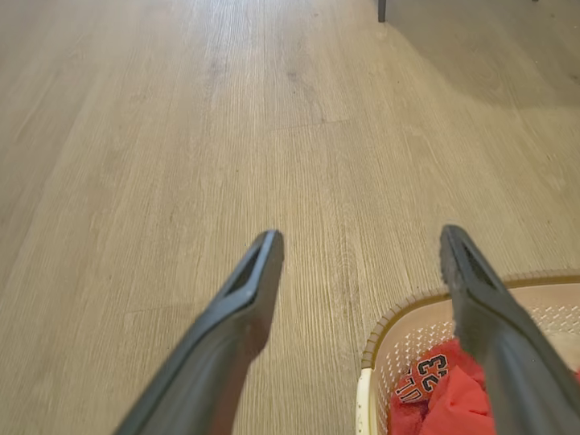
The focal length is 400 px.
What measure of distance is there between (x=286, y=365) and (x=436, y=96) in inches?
20.73

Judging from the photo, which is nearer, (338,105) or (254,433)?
(254,433)

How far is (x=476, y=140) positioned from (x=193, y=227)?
47.5 cm

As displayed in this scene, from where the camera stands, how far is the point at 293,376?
467mm

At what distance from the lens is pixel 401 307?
1.068 ft

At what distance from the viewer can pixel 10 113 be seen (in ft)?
2.969

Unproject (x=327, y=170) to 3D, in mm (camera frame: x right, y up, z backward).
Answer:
(61, 77, -638)

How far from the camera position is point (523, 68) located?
68.1cm

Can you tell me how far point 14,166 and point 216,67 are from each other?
41.3 centimetres

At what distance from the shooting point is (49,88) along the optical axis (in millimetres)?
937

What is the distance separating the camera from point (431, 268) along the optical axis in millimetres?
499

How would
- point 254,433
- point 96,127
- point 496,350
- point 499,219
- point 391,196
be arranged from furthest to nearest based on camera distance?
point 96,127 → point 391,196 → point 499,219 → point 254,433 → point 496,350

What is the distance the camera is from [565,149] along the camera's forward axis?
55.7cm

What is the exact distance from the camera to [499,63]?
706mm

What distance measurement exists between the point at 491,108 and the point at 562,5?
17.46 inches

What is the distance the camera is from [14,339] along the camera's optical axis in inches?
23.24

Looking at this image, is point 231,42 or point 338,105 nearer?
point 338,105

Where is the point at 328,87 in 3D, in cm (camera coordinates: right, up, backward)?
(7.4, 26.0, -76.1)

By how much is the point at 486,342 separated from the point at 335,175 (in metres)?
0.562

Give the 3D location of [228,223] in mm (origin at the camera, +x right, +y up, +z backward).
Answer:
(-89, -8, -620)

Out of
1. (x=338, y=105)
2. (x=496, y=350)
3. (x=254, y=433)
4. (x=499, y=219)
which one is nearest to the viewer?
(x=496, y=350)

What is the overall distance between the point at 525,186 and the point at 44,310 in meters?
0.705

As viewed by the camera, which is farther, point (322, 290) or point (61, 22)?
point (61, 22)
